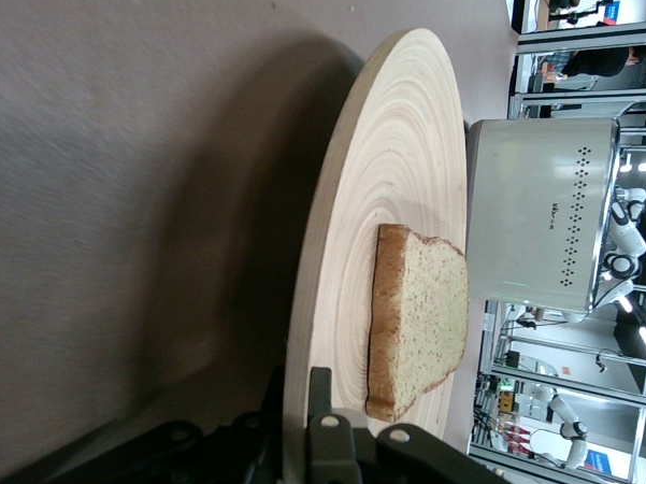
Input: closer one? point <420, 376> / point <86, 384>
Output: point <86, 384>
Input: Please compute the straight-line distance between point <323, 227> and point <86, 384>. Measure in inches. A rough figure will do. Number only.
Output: 3
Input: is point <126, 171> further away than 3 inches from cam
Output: Yes
